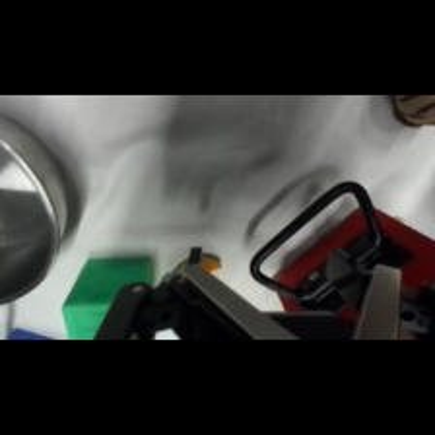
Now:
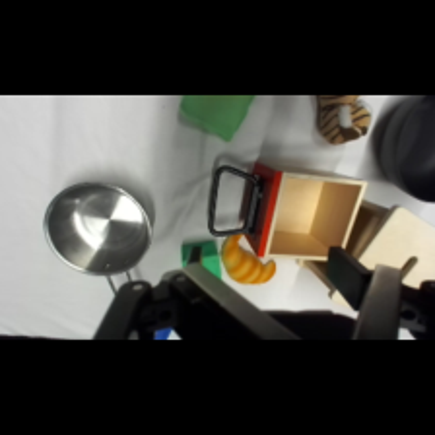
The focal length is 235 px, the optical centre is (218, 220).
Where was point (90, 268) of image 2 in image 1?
out of view
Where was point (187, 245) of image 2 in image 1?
[97, 263]
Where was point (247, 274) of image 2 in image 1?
hidden
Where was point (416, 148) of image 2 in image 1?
out of view
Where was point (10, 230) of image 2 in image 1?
out of view
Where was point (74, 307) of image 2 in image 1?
out of view
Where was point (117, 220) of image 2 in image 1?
out of view
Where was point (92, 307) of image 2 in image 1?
out of view
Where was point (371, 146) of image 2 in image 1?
out of view
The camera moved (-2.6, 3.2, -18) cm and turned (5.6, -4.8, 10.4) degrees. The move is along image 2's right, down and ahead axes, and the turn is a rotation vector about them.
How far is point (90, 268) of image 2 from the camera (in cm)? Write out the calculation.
Same point in image 1: out of view, so can't triangulate
Depth by eye ≈ 33.4 cm
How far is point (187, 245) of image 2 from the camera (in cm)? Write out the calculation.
Same point in image 1: (97, 263)
Lens distortion: small
Without the rotation = (97, 263) rotated by (-5.6, 4.8, -10.4) degrees = (130, 304)
Disparity in y = 304 - 245 = 59 px
Pixels from centre = 304 - 220 = 84 px
Depth = (focal length * move down - pixels from centre * move ahead) / disparity = (235 * 3.2 - 84 * (-18)) / 59 = (752 - (-1512)) / 59 = 2264 / 59 = 38.4 cm
